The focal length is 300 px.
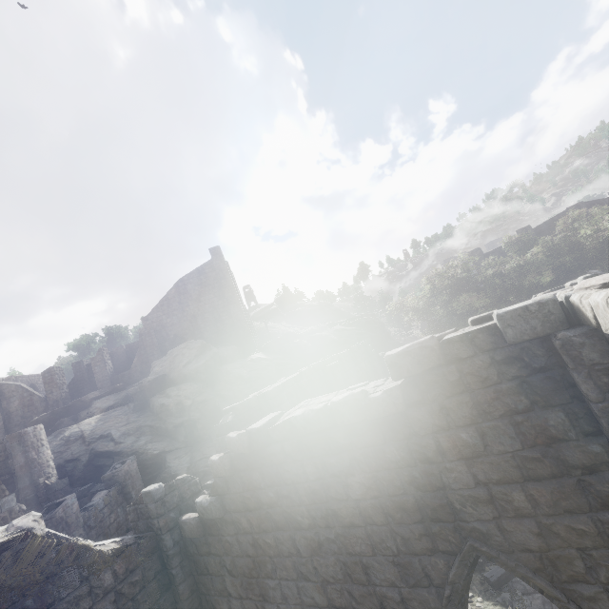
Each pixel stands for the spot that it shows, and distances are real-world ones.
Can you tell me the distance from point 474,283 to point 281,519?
26.7 metres

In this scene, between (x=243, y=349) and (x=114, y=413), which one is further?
(x=243, y=349)

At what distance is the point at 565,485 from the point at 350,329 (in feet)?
99.3

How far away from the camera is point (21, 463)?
17.5m

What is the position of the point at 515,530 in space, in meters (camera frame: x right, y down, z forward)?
(2.74, 2.94, 3.96)

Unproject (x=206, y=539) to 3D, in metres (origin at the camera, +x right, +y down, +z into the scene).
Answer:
(-2.17, 5.22, 6.78)

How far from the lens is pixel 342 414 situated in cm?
495

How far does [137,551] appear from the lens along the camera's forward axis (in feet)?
22.0

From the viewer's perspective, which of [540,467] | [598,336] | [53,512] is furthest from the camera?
[53,512]

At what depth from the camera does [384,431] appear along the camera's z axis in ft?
15.4

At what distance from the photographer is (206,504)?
650cm

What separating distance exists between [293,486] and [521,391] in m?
4.08

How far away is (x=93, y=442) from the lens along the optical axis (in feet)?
71.0

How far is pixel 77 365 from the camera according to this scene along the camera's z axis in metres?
35.3

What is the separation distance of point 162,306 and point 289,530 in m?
31.5

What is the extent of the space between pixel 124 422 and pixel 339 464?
24.0 meters

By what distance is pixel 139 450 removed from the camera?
21.1m

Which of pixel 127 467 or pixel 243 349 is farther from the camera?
pixel 243 349

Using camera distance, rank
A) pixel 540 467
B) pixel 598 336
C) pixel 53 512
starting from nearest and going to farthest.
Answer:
pixel 598 336 → pixel 540 467 → pixel 53 512

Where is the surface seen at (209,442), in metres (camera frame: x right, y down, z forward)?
(-6.93, 10.14, 22.30)

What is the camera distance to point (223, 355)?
2716cm

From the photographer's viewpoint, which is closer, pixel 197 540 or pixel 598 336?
pixel 598 336

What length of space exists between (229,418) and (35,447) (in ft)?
53.8
